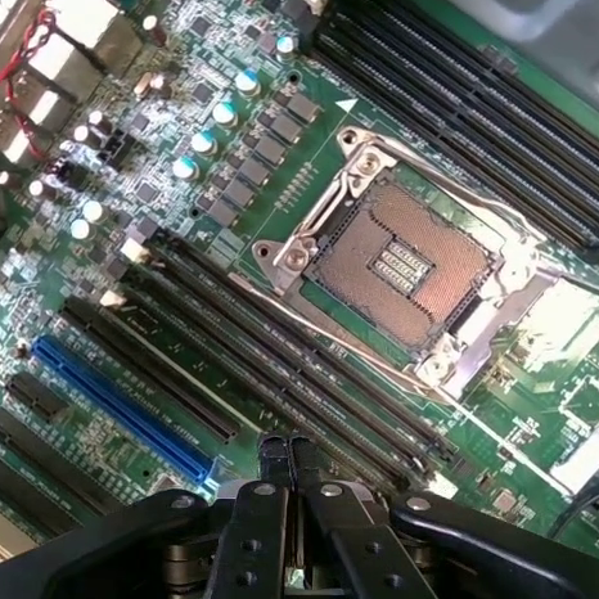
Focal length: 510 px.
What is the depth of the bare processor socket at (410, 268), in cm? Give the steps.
Physical span ≈ 8.5 cm
Endpoints: (317, 198), (496, 332)
Apparent span = √((496 - 317)² + (332 - 198)²) = 224 px
Distance = focal length × physical span / apparent span = 510 × 8.5 / 224 = 19.4 cm
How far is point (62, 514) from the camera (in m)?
0.220
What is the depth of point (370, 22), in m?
0.191
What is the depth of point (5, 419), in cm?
21.8
